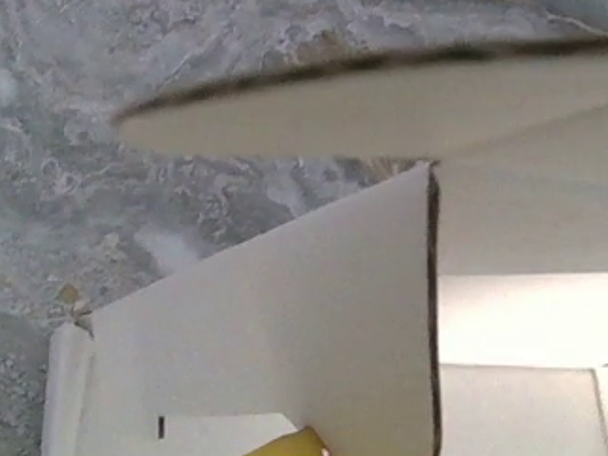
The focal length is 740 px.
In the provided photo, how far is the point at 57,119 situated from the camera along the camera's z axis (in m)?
0.206

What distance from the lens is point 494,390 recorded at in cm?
21.3

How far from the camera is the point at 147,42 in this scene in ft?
0.730

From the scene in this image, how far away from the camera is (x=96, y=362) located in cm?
18.9

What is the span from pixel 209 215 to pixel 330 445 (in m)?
0.140

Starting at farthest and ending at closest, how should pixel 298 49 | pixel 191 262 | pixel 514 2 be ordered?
pixel 514 2 → pixel 298 49 → pixel 191 262

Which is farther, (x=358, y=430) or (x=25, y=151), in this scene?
(x=25, y=151)

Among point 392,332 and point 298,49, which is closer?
point 392,332

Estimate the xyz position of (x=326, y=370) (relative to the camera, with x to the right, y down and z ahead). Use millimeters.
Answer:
(3, 17, 87)

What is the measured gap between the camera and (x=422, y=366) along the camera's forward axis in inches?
2.85

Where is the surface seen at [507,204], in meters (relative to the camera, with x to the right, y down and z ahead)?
(0.023, -0.003, 0.083)

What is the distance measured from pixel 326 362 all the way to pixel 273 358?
1.4 cm

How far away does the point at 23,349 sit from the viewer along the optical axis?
191 mm

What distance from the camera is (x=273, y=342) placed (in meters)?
0.100

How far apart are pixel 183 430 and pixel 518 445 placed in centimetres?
9.5

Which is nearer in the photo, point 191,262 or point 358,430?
point 358,430

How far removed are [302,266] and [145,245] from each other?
124 mm

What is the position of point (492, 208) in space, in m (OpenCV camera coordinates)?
(0.022, -0.002, 0.085)

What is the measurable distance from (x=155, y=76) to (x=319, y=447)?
0.524 ft

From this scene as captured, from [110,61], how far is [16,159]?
41 millimetres

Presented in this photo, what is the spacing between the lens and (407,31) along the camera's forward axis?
0.267 m

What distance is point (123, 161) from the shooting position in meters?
0.212

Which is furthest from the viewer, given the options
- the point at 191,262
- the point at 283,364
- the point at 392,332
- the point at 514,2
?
the point at 514,2
